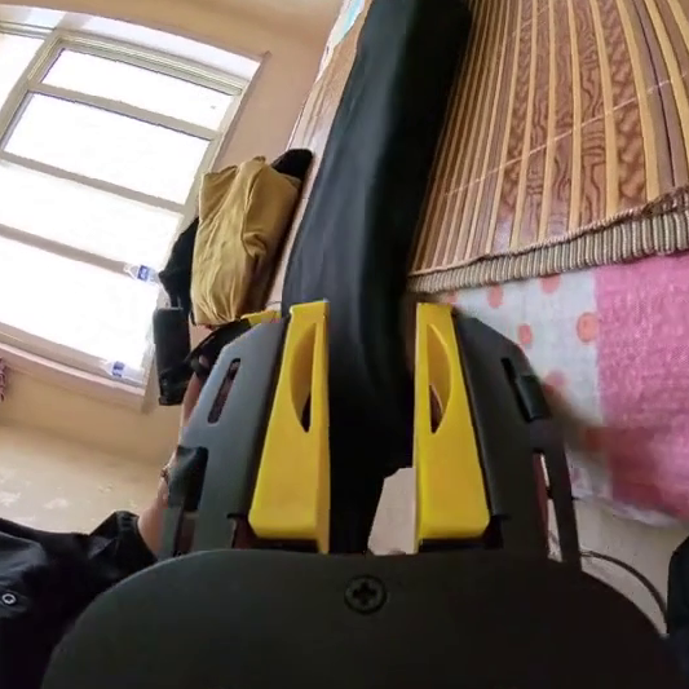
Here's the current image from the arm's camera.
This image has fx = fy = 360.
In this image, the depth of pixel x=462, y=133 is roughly 17.0 centimeters.
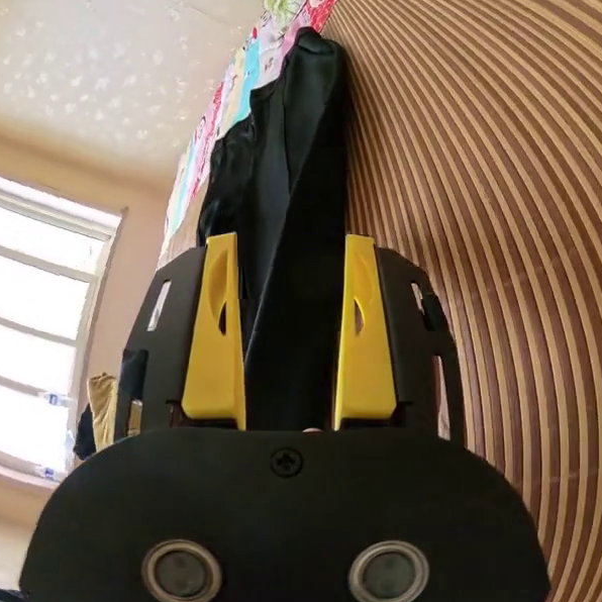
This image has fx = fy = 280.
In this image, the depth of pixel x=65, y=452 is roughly 121.2 centimeters.
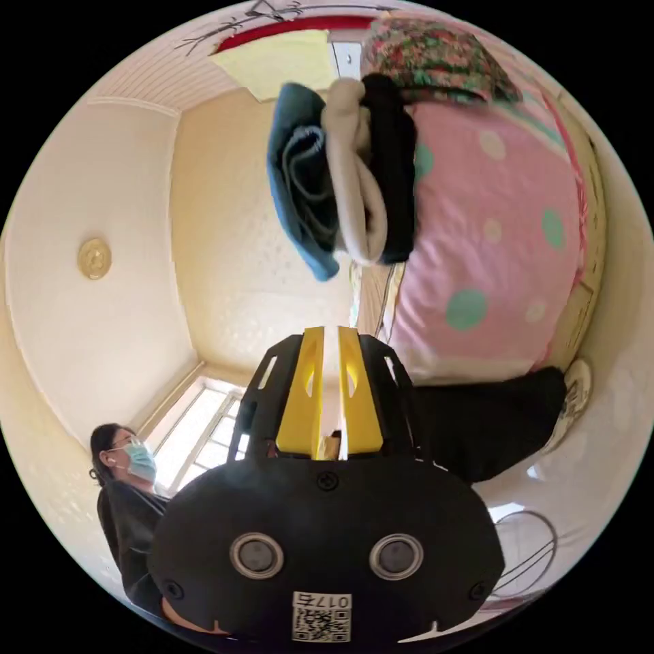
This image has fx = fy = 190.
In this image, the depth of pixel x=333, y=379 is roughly 250.6 centimeters.
